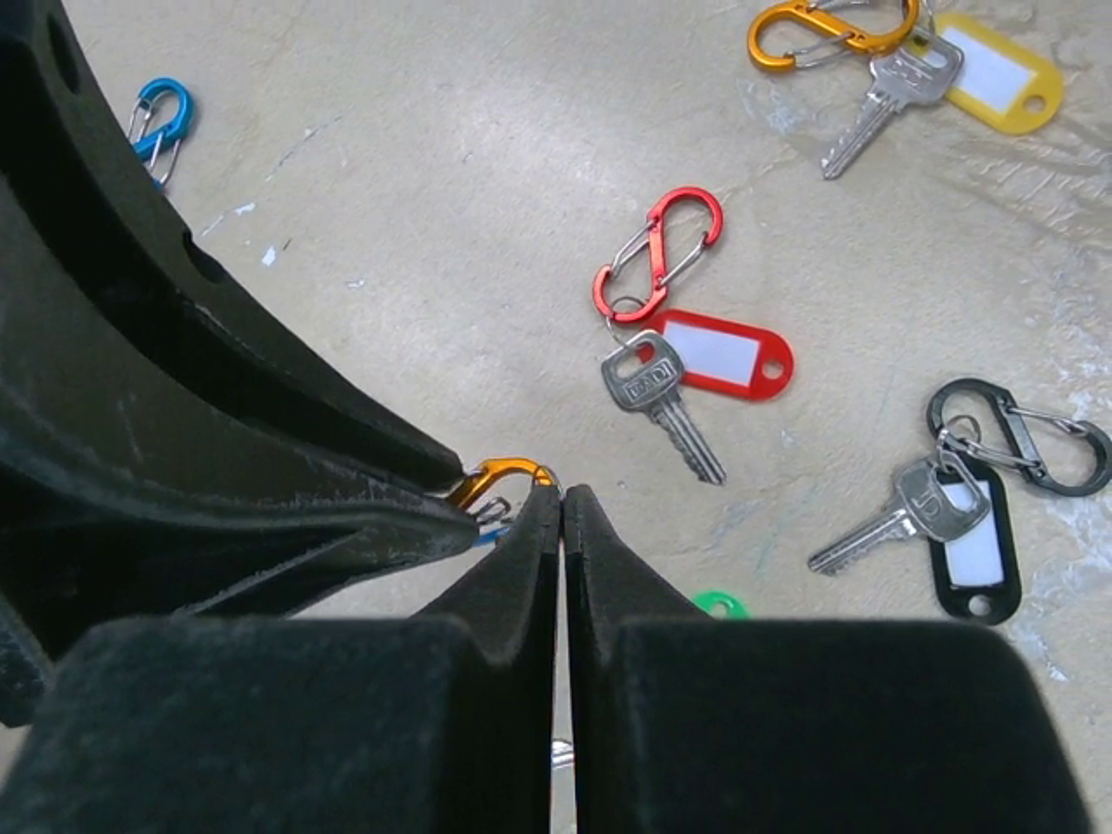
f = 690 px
Suppose a toy car drives from the yellow tag located at (x=1010, y=86) straight to the photo's left side. Does it have to cross the middle of the photo?
yes
If the yellow tag located at (x=1010, y=86) shifted slightly right in the frame, would the horizontal distance between the yellow tag located at (x=1010, y=86) and the red tag located at (x=735, y=360) shrink?
no
If a robot asked for the rightmost of the key located at (x=650, y=390) and the orange clip located at (x=843, y=33) picked the key located at (x=650, y=390), did it make a mistake?
yes
